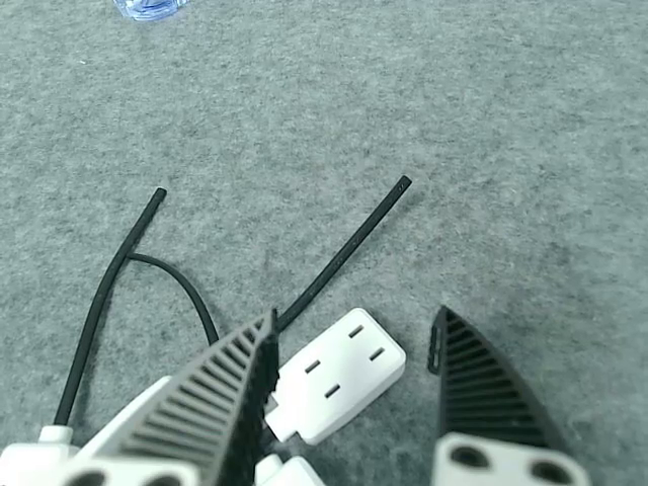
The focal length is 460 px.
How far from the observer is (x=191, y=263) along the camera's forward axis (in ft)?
0.755

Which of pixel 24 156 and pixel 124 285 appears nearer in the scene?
pixel 124 285

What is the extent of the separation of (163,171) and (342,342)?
156 millimetres

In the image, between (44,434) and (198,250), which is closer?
(44,434)

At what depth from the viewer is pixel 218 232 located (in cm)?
23.9

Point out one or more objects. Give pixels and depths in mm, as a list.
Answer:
- slotted socket [340, 383]: 172 mm

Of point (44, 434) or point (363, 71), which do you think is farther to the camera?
point (363, 71)

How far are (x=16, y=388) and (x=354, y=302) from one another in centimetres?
15.7

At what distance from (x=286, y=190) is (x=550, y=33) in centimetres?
20.5

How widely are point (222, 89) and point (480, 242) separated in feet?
0.633

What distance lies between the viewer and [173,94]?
305 millimetres

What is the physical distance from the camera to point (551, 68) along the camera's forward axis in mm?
279

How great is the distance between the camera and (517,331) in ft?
0.636

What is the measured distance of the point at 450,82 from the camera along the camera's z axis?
28.2 centimetres

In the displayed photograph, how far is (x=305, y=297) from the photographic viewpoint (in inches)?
8.16

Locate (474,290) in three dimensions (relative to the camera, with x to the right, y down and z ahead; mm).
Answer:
(69, 21, 206)

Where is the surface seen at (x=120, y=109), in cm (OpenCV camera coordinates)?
(-13.3, -8.9, 30.3)

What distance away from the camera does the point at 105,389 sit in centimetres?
20.1
